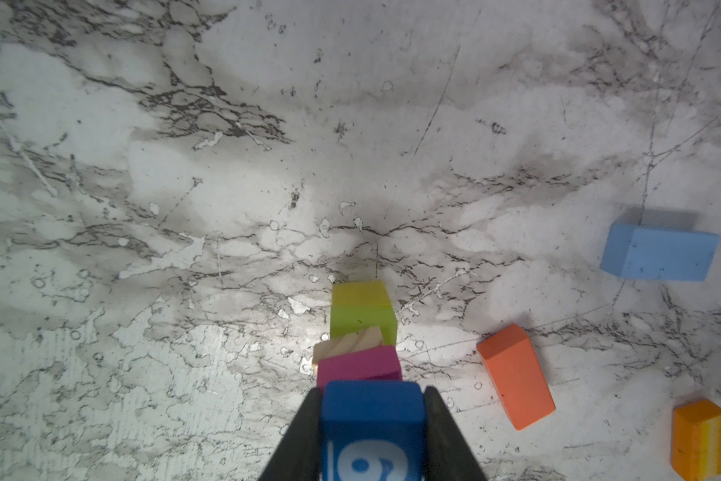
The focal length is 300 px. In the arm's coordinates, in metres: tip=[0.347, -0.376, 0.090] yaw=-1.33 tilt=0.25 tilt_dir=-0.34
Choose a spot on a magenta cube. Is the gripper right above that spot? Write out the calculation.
Magenta cube: pixel (372, 364)
Going straight down, the gripper lands at: (366, 408)
Error right in the picture ≈ 0.005 m
Error up in the picture ≈ 0.004 m
Picture right, in the arm's axes = (cos(yaw), sin(yaw)) = (cos(-1.33), sin(-1.33)) = (0.238, -0.971)
Picture up, in the arm's axes = (-sin(yaw), cos(yaw)) = (0.971, 0.238)
Move = error right · picture right + error up · picture up = 0.005 · (0.238, -0.971) + 0.004 · (0.971, 0.238) = (0.005, -0.004) m
Goal = tip + move = (0.347, -0.376) + (0.005, -0.004) = (0.352, -0.380) m
Length of the move = √(0.005² + (-0.004)²) = 0.006 m
Lined up (within 0.02 m)? 0.006 < 0.02, so yes
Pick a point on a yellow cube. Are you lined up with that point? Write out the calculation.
Yellow cube: pixel (698, 418)
Going straight down, the gripper lands at: (366, 408)
Error right in the picture ≈ 0.255 m
Error up in the picture ≈ -0.104 m
Picture right, in the arm's axes = (cos(yaw), sin(yaw)) = (cos(-1.33), sin(-1.33)) = (0.238, -0.971)
Picture up, in the arm's axes = (-sin(yaw), cos(yaw)) = (0.971, 0.238)
Move = error right · picture right + error up · picture up = 0.255 · (0.238, -0.971) + (-0.104) · (0.971, 0.238) = (-0.040, -0.272) m
Goal = tip + move = (0.347, -0.376) + (-0.040, -0.272) = (0.307, -0.648) m
Length of the move = √((-0.040)² + (-0.272)²) = 0.275 m
Lined up (within 0.02 m)? 0.275 ≥ 0.02, so no
